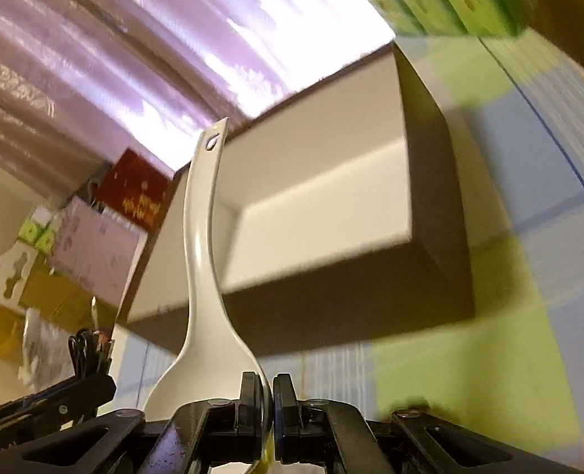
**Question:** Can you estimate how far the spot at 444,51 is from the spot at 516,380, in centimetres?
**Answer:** ~45.1 cm

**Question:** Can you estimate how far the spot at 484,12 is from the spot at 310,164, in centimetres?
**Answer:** ~30.7 cm

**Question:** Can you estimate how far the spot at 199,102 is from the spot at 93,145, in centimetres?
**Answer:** ~55.0 cm

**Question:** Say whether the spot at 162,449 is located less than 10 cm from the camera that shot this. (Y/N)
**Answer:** Y

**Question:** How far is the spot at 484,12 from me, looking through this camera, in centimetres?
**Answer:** ~42.9 cm

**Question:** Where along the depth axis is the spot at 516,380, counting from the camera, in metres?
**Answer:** ~0.246 m

